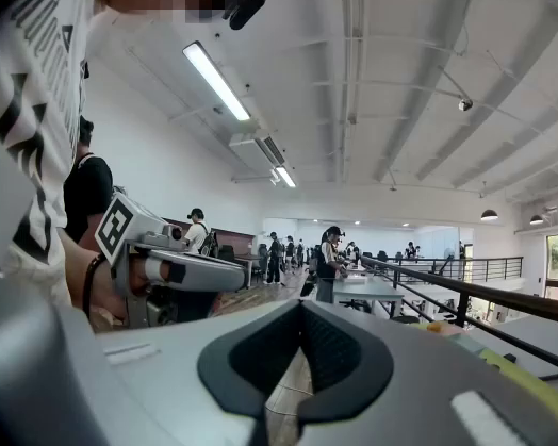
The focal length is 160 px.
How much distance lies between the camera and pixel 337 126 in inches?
97.50

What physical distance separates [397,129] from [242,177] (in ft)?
12.97

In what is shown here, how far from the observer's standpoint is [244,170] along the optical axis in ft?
14.27

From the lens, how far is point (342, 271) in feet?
6.94

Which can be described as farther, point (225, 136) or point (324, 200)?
point (324, 200)

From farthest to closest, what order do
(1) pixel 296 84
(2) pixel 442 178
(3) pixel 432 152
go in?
(2) pixel 442 178
(3) pixel 432 152
(1) pixel 296 84

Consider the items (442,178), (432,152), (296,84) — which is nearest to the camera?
(296,84)

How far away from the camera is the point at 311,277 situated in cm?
242.7

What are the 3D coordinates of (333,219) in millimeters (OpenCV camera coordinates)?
(1708, -99, 4821)

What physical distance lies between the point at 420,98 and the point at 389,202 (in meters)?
3.30

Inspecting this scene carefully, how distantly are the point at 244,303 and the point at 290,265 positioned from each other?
2.75 meters

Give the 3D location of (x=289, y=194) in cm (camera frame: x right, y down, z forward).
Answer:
(33.1, -97.2, 535.4)

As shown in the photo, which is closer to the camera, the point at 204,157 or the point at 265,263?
the point at 204,157

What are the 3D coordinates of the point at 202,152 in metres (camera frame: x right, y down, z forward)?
(-1.664, -1.485, 3.194)

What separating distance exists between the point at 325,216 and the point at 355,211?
95.8 cm

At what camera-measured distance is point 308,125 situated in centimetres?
275.2

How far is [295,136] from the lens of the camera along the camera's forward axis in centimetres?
312.4

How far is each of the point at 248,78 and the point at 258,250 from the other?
15.557 feet

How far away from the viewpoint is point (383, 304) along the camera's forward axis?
2339 mm

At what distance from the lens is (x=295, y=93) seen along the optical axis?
81.97 inches

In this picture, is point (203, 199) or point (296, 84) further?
point (203, 199)

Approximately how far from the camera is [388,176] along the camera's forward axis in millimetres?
4208

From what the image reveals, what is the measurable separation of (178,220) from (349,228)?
16.981ft
